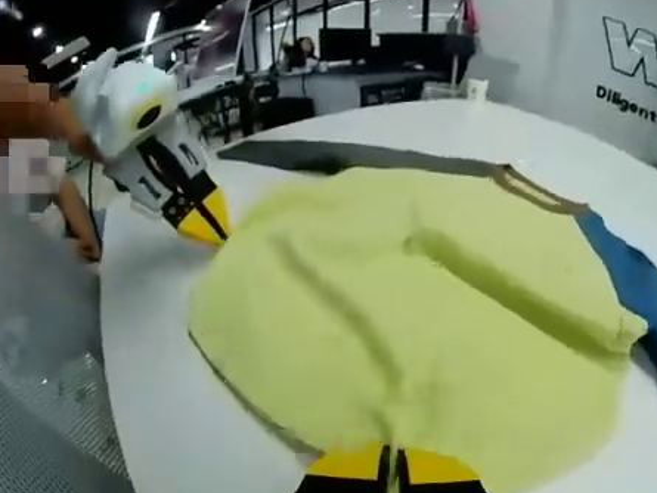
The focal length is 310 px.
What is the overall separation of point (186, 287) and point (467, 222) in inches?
9.80

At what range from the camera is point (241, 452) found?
0.434ft

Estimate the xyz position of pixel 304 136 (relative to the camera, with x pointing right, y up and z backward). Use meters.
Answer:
(-0.050, 0.210, -0.570)

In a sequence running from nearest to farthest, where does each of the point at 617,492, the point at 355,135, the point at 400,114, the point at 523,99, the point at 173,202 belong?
the point at 617,492, the point at 173,202, the point at 355,135, the point at 400,114, the point at 523,99

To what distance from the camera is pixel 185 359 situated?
0.612 feet

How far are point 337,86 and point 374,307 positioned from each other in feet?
7.624

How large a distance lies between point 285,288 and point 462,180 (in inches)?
9.69

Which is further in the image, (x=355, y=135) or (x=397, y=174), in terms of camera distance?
(x=355, y=135)

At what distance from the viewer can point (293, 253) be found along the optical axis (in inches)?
9.75

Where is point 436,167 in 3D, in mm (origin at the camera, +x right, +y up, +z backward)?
(132, 104, -373)

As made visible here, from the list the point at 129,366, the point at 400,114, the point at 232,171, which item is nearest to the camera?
the point at 129,366

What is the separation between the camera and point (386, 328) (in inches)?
7.20

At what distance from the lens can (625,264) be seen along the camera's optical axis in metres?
0.199

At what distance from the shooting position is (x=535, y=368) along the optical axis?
0.468 ft

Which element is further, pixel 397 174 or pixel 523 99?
pixel 523 99

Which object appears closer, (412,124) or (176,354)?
(176,354)

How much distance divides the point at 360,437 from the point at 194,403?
0.102m

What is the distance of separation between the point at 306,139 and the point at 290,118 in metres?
2.241

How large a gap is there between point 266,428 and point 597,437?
0.608 ft

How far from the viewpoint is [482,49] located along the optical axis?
1983 millimetres

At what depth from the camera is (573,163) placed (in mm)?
443

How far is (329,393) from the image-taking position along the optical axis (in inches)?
6.07

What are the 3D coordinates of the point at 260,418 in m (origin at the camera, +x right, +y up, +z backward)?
(-0.040, -0.090, -0.148)
